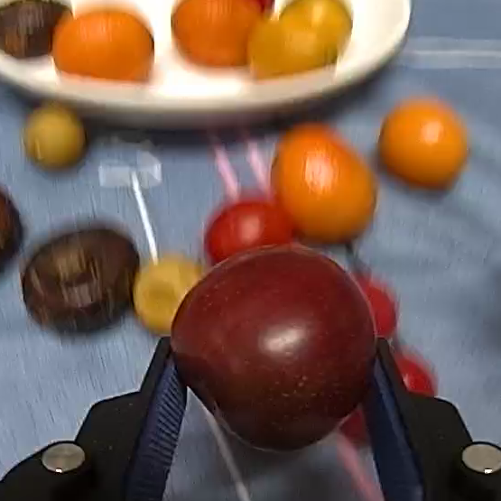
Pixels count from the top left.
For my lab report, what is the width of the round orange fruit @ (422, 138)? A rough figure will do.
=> 4 centimetres.
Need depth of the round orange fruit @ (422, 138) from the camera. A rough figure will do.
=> 22 centimetres.
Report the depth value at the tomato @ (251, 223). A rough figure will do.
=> 19 centimetres.
